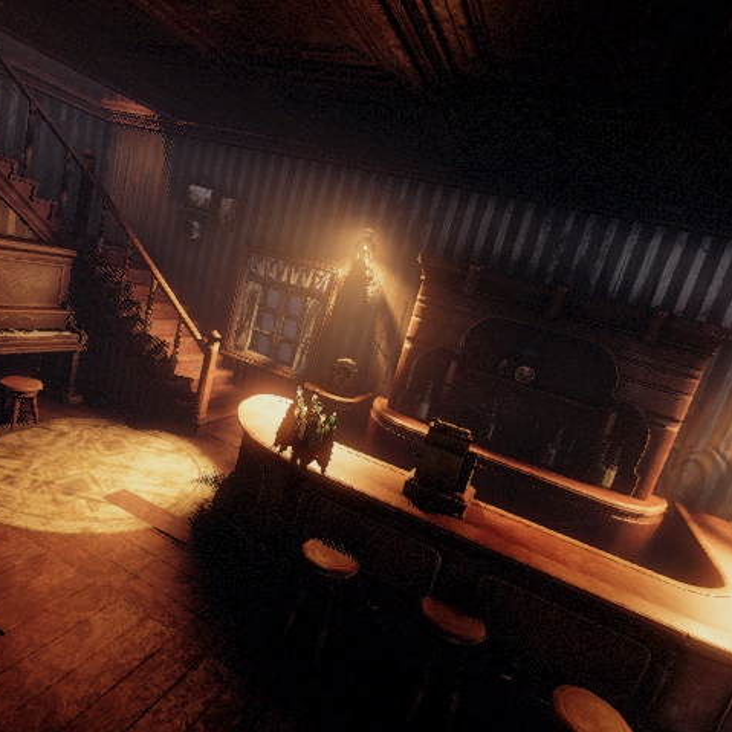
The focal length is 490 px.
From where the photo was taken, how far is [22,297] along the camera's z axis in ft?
18.3

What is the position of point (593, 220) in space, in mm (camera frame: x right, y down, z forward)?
(2503, -1594, 5564)

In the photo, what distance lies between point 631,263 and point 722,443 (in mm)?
2127

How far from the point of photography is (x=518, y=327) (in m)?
5.87

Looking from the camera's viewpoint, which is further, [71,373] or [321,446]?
[71,373]

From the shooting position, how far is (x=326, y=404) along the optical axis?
237 inches

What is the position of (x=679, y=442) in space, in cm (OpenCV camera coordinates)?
(339, 84, 544)

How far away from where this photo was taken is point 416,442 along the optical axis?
560cm

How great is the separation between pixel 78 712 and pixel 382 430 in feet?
12.9

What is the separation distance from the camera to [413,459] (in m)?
5.63

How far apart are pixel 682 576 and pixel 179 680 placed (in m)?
4.43

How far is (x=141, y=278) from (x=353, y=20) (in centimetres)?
531

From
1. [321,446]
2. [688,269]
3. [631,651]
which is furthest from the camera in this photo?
[688,269]

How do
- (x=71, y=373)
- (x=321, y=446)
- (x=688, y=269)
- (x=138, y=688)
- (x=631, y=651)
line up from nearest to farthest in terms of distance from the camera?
(x=138, y=688), (x=631, y=651), (x=321, y=446), (x=688, y=269), (x=71, y=373)

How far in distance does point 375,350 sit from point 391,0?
13.9 feet

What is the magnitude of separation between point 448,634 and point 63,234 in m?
6.59

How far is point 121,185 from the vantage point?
7.89 meters

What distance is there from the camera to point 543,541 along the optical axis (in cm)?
361

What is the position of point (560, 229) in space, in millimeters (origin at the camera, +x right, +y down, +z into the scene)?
(2188, -1532, 5689)

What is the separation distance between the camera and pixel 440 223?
6.15 metres

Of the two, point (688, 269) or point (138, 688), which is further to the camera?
point (688, 269)

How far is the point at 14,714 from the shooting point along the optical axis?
2.31 m
